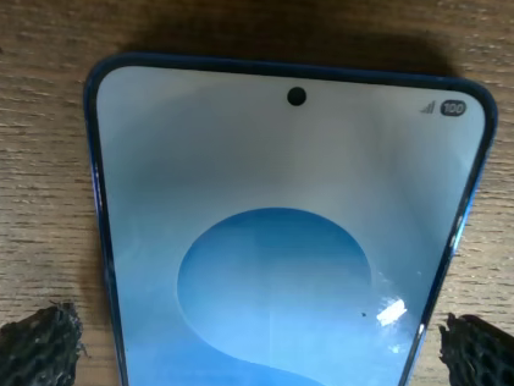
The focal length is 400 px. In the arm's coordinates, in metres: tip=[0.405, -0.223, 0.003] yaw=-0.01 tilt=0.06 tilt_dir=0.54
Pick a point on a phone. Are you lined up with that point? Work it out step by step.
Phone: pixel (287, 172)
Where the gripper would land: (266, 332)
Error right in the image ≈ 0.004 m
Error up in the image ≈ 0.041 m
Image right, in the arm's axes = (cos(yaw), sin(yaw)) = (cos(-0.01), sin(-0.01)) = (1.000, -0.010)
Image up, in the arm's axes = (-sin(yaw), cos(yaw)) = (0.010, 1.000)
Move = error right · image right + error up · image up = 0.004 · (1.000, -0.010) + 0.041 · (0.010, 1.000) = (0.004, 0.041) m
New position = tip + move = (0.405, -0.223) + (0.004, 0.041) = (0.409, -0.182) m
Length of the move = √(0.004² + 0.041²) = 0.041 m
Lined up (within 0.02 m)? 0.041 ≥ 0.02, so no
